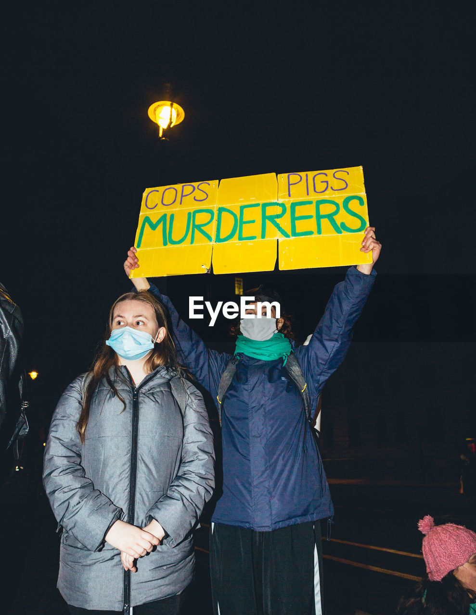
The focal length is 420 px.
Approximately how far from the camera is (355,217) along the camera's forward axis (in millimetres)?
3293

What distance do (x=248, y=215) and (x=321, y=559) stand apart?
256cm

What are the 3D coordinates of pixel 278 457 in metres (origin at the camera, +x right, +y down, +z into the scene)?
(0.26, 0.95, 2.65)

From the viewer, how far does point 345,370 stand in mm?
28484

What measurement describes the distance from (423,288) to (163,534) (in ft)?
84.2

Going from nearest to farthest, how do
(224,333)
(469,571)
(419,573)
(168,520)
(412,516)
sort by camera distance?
1. (168,520)
2. (469,571)
3. (419,573)
4. (412,516)
5. (224,333)

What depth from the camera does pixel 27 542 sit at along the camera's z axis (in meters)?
7.58

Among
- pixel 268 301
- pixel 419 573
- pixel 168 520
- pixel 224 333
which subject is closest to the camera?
pixel 168 520

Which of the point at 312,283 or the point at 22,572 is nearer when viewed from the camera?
the point at 22,572

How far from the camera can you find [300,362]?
3113 millimetres

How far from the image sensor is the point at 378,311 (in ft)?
85.5

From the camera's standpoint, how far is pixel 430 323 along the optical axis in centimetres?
2480

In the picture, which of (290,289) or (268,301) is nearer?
(268,301)

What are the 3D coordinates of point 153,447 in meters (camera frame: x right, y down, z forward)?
(-0.46, 0.76, 2.27)

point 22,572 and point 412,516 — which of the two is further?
point 412,516

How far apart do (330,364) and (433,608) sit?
1.53 meters

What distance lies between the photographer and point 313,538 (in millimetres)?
2535

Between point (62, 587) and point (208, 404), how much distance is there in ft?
6.56

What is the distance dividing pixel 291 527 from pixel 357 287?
1.62 m

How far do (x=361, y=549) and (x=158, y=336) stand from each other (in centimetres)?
596

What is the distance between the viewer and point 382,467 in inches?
947

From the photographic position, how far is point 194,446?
7.73 feet

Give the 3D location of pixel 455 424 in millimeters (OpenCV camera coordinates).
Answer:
(12132, 6550, 23406)
